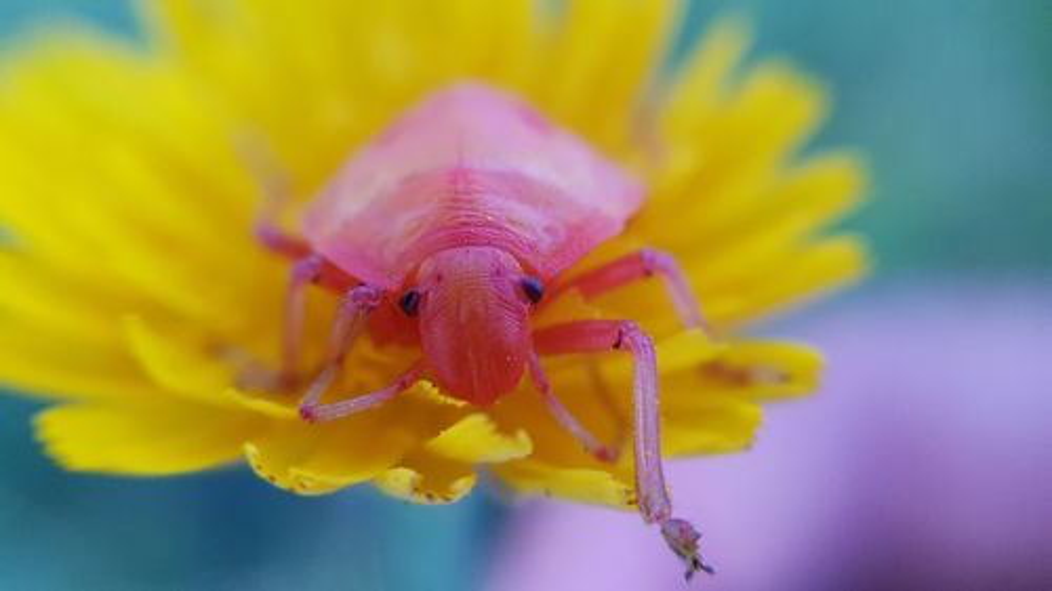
- For this image, determine the depth of the yellow petal at <144, 436>.
- 46 millimeters
- How far is the pink insect at <480, 266> from the yellow petal at <144, 436>?
- 8 millimeters
- the depth at pixel <26, 181>?
- 52 millimeters
- Give me the range from the camera to the pink insect at <480, 266>.
- 44 millimeters
- how far between pixel <26, 181> and pixel <625, 274>
- 14 millimeters
